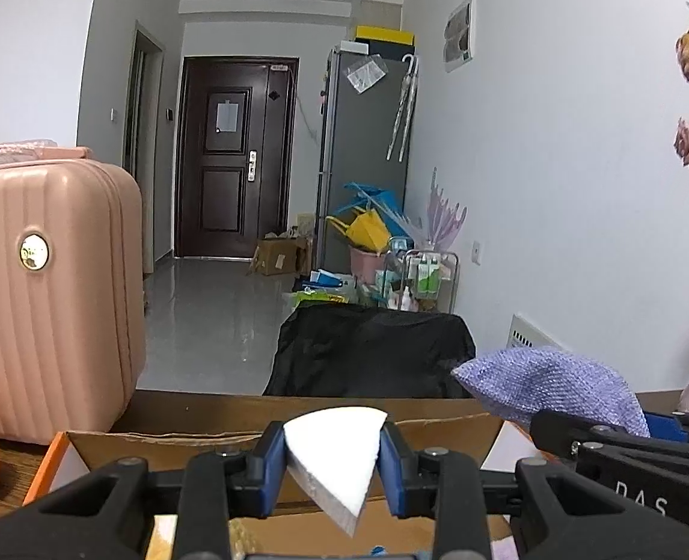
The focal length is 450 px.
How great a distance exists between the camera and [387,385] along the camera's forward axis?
1117 millimetres

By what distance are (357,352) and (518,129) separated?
0.967 metres

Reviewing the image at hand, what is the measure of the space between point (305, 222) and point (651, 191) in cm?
389.7

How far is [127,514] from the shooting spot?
6.9cm

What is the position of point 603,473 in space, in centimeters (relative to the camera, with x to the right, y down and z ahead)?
(7.9, 5.7, 11.1)

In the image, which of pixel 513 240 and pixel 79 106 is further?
pixel 79 106

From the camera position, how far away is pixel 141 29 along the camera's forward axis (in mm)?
2792

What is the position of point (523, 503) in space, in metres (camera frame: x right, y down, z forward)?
(0.039, 0.047, 0.083)

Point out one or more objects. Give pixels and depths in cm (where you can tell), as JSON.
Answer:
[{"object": "white wedge", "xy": [337, 459], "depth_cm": 12.4}, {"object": "open box", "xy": [193, 444]}]

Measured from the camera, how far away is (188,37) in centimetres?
393.6

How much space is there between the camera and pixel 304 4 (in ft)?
12.351

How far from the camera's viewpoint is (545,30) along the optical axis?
120.5 centimetres

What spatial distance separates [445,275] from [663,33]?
1.358 meters

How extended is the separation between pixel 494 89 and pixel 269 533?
176.3 cm

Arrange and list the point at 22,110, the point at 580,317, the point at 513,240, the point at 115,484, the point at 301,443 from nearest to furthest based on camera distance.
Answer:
the point at 115,484
the point at 301,443
the point at 580,317
the point at 513,240
the point at 22,110

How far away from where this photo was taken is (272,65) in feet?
13.769

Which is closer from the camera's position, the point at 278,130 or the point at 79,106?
the point at 79,106

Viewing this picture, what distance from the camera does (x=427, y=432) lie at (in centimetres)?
30.6
